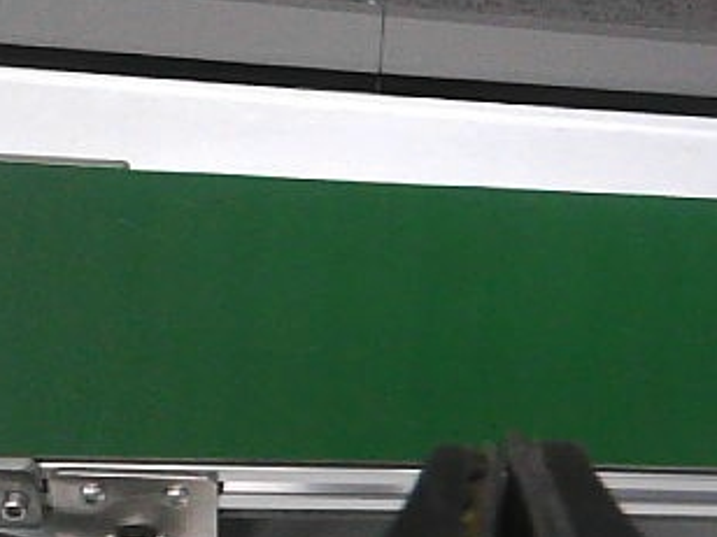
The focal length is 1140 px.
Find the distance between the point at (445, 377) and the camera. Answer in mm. 386
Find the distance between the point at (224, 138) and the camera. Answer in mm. 612
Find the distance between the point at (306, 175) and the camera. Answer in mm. 589
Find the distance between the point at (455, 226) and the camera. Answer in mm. 449
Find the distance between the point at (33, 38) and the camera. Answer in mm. 653
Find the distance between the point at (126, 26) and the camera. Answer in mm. 642
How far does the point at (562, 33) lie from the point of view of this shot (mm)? 623
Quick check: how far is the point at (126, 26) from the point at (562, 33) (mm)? 238
